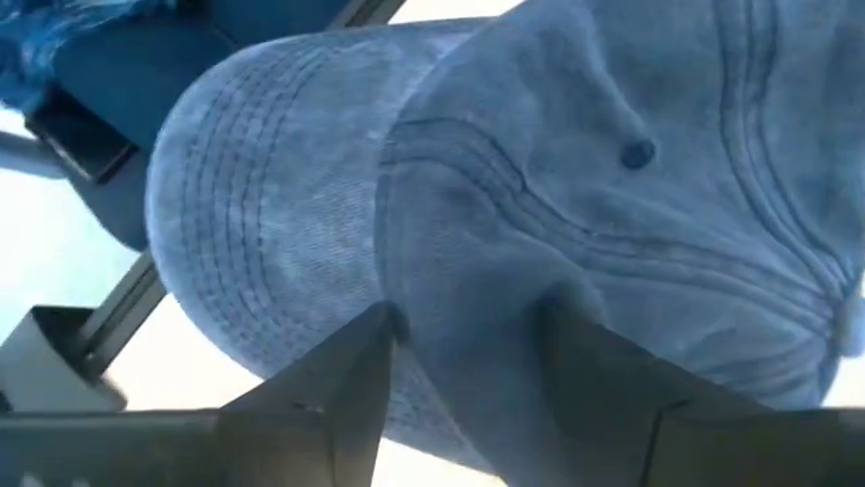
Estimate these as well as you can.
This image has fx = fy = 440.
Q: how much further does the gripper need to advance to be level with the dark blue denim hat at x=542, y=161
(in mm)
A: about 6 mm
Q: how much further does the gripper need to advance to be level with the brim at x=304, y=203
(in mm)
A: about 8 mm
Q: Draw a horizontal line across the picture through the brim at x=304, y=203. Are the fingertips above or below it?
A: below
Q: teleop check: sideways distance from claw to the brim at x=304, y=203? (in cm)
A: left 4 cm
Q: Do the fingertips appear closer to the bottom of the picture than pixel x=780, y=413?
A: no
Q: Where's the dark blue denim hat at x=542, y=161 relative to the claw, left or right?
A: right
